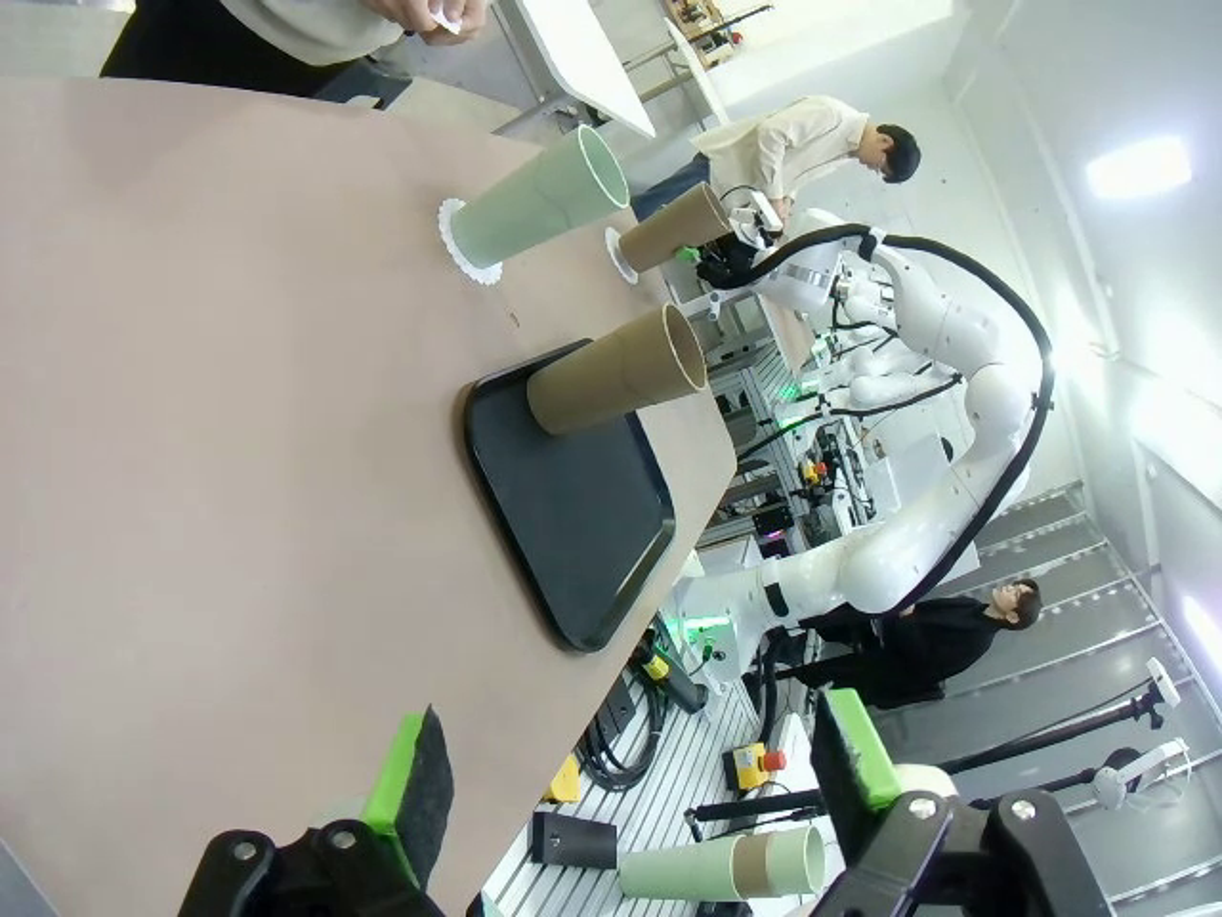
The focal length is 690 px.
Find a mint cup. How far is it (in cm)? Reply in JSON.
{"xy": [569, 186], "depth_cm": 57.8}
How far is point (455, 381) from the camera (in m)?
0.571
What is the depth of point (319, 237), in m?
0.470
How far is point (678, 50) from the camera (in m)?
3.542
